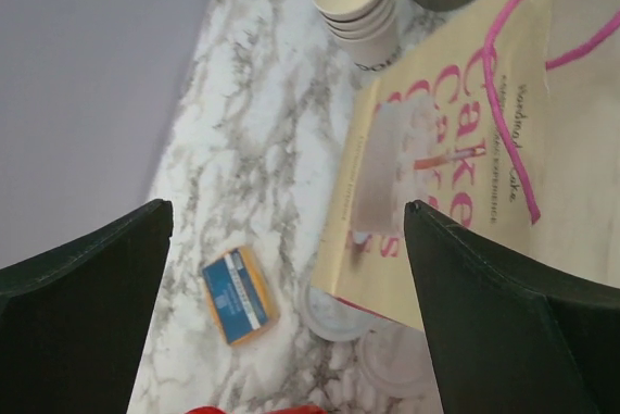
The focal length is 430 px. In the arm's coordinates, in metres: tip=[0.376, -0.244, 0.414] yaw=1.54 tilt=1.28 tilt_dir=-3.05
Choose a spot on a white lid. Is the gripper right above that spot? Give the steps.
White lid: pixel (331, 321)
Where the gripper would land: (426, 293)
Error right in the picture ≈ -0.106 m
Error up in the picture ≈ -0.028 m
Picture right, in the arm's axes = (cos(yaw), sin(yaw)) = (cos(1.54), sin(1.54)) = (0.031, 1.000)
Picture up, in the arm's axes = (-sin(yaw), cos(yaw)) = (-1.000, 0.031)
Move = error right · picture right + error up · picture up = -0.106 · (0.031, 1.000) + (-0.028) · (-1.000, 0.031) = (0.025, -0.107) m
Goal = tip + move = (0.376, -0.244) + (0.025, -0.107) = (0.401, -0.351) m
Length of the move = √(0.025² + (-0.107)²) = 0.110 m
Lined up (within 0.02 m)? 0.110 ≥ 0.02, so no
